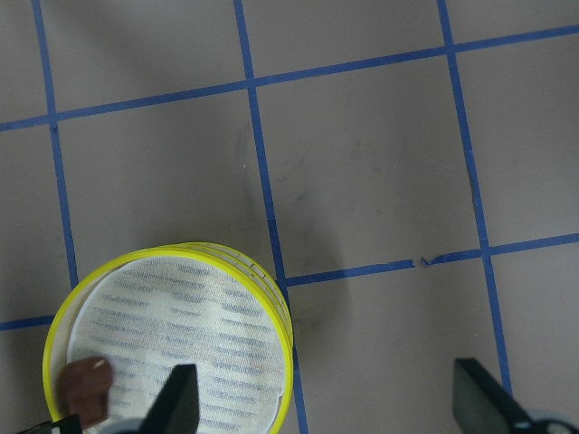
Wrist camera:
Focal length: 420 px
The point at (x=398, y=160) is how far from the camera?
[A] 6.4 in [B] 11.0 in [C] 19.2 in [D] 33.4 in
[C] 19.2 in
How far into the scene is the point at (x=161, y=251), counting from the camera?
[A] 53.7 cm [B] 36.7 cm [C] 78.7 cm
[B] 36.7 cm
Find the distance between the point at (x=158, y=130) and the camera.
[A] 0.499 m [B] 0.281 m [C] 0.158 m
[A] 0.499 m
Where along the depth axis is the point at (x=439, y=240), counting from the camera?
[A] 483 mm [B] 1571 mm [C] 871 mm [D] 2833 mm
[A] 483 mm
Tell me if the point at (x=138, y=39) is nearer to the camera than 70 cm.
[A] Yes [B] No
[A] Yes
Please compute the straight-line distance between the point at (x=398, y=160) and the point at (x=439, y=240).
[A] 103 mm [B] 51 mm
[A] 103 mm
